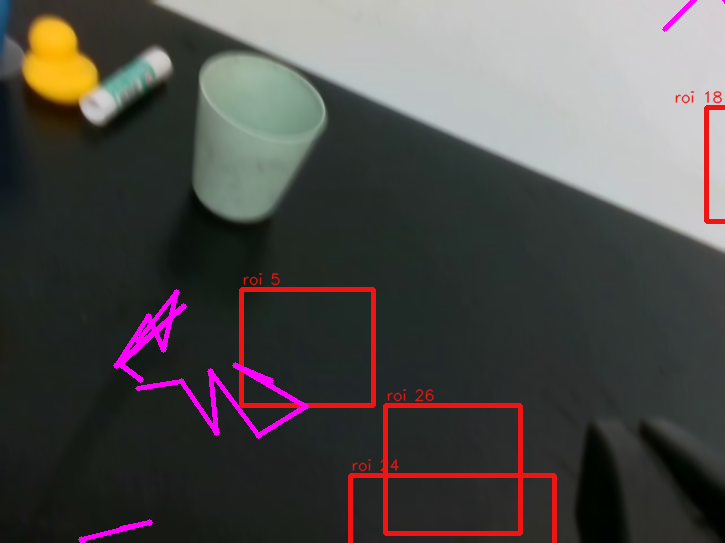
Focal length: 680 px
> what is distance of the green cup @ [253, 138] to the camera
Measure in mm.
About 396 millimetres.
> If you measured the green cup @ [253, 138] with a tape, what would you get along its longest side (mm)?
About 106 millimetres.
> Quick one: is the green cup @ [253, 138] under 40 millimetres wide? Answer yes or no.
No.
